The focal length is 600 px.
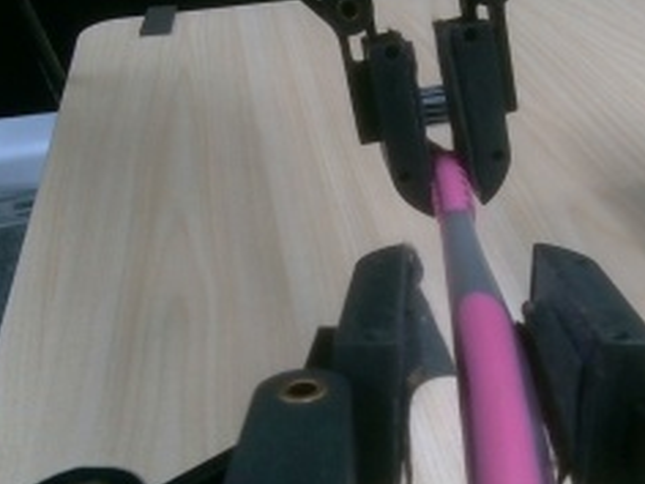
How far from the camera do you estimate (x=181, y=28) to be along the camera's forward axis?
16.85 inches

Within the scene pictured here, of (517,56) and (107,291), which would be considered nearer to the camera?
(107,291)

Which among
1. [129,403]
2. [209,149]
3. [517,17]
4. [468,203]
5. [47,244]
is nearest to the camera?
[468,203]

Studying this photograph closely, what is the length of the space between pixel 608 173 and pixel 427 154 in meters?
0.19

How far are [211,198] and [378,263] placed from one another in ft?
0.69

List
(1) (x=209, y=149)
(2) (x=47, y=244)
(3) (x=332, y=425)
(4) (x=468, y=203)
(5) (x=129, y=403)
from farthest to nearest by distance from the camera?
(1) (x=209, y=149) → (2) (x=47, y=244) → (5) (x=129, y=403) → (4) (x=468, y=203) → (3) (x=332, y=425)

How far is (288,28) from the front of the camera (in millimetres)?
420

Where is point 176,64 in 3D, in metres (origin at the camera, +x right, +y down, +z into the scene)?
(-0.089, -0.111, 0.392)

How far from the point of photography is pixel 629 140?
11.70 inches

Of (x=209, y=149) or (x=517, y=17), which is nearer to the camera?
(x=209, y=149)

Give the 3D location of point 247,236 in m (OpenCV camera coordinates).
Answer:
(-0.032, -0.002, 0.270)

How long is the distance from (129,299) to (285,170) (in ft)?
0.32

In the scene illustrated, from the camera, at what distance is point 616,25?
1.309 ft

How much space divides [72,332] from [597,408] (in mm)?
214

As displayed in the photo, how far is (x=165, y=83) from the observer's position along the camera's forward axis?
37.5cm

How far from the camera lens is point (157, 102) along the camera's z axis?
0.36 metres

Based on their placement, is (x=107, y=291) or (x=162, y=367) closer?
(x=162, y=367)

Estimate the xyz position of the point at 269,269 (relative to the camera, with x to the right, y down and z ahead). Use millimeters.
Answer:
(-21, 11, 254)

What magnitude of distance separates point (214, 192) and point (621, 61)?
26.8cm

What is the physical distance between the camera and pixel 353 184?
0.29 metres

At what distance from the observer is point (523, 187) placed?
0.28 meters

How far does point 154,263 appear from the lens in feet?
0.86

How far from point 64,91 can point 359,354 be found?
356 mm
